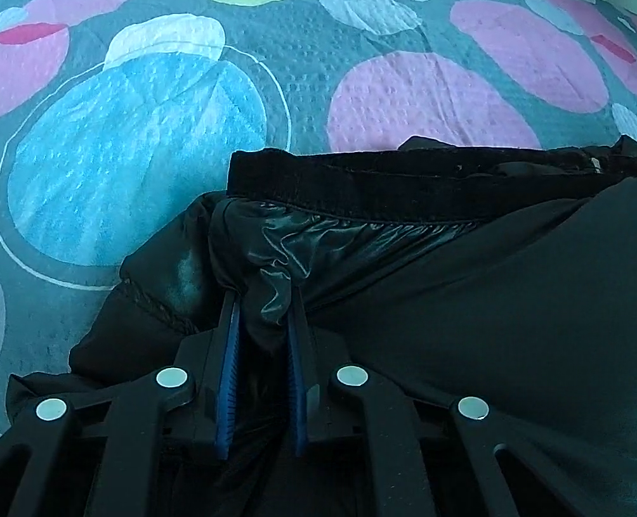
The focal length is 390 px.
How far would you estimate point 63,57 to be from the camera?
0.202 meters

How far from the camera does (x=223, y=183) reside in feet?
0.528

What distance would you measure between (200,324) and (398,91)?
16.8 cm

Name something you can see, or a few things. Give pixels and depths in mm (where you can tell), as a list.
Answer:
- dark collar band (390, 191)
- shiny black jacket (549, 305)
- bed (73, 128): 171 mm

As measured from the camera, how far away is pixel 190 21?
0.226 m

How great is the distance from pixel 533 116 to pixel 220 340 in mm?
227

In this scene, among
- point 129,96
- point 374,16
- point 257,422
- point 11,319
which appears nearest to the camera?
point 257,422

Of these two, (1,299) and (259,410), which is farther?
(1,299)

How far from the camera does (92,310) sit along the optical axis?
0.418ft

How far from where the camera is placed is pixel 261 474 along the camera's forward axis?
94 millimetres

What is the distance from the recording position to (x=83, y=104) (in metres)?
0.180

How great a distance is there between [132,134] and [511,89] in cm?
23.4

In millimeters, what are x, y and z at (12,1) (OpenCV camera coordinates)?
(-326, -272, 256)

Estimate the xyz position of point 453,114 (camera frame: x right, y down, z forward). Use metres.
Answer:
(0.078, -0.077, 0.199)

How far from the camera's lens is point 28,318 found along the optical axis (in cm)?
12.0

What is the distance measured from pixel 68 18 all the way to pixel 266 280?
30.3 cm

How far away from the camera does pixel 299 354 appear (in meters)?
0.086

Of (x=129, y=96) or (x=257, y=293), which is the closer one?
(x=257, y=293)
